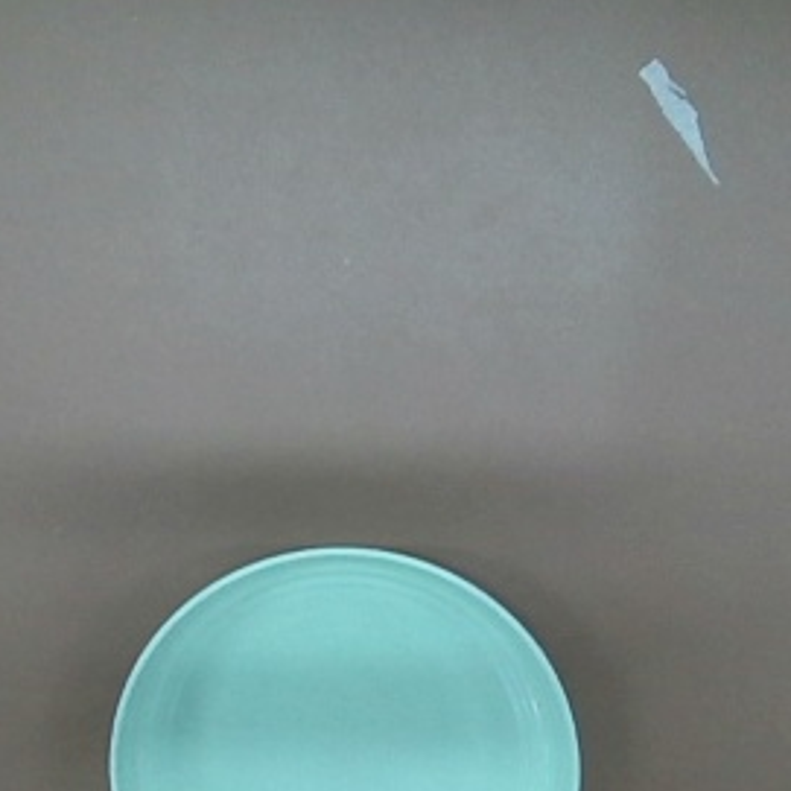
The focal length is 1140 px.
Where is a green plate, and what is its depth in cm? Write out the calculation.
Position in the image: (348, 745)
Edges: (112, 769), (579, 769)
Apparent size = 579 - 112 = 467 px
True size ≈ 19.7 cm
Distance = focal length · true size / apparent size = 1140 · 19.7 / 467 = 48.1 cm
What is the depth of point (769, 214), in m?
0.450
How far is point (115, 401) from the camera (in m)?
0.478
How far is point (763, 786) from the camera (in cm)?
49.6
